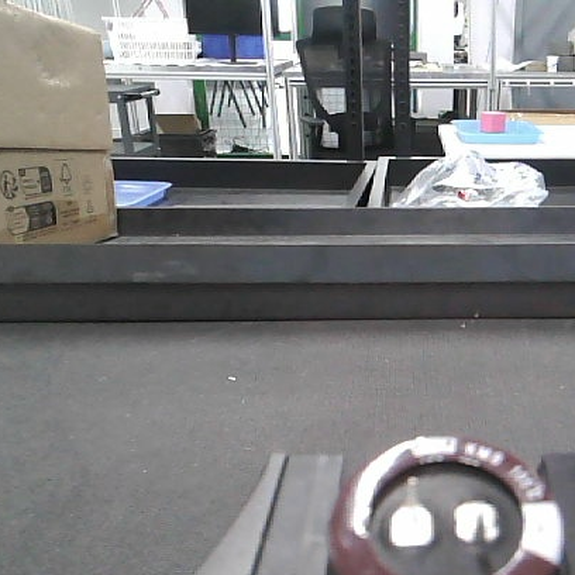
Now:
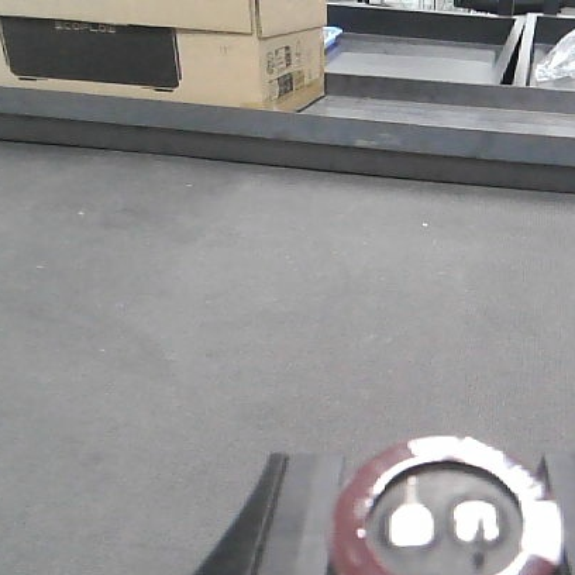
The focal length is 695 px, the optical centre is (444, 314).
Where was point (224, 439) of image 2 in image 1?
out of view
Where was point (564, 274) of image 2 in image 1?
[442, 425]
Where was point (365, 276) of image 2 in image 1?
[118, 470]
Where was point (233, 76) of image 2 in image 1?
out of view
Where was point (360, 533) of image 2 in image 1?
moved
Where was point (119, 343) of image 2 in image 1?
out of view
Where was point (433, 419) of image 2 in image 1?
out of view
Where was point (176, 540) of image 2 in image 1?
out of view
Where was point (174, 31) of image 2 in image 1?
out of view
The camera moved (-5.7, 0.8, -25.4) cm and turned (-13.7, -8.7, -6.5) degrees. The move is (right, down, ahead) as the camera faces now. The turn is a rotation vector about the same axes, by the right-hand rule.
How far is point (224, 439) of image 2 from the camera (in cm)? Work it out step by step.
In image 1: out of view, so can't triangulate
Depth ≈ 54.2 cm
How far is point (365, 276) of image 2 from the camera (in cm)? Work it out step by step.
In image 1: (118, 470)
Lens distortion: small
With the camera's turn undone = (118, 470) rotated by (13.7, 8.7, 6.5) degrees = (239, 268)
Parallax in x = 239 - 365 = -126 px
Pixels from centre = 239 - 444 = -205 px
Depth = (focal length * move right - pixels from centre * move ahead) / parallax = (695 * (-5.7) - (-205) * (-25.4)) / (-126) = (-3961.5 - 5207) / (-126) = -9168.5 / (-126) = 72.8 cm
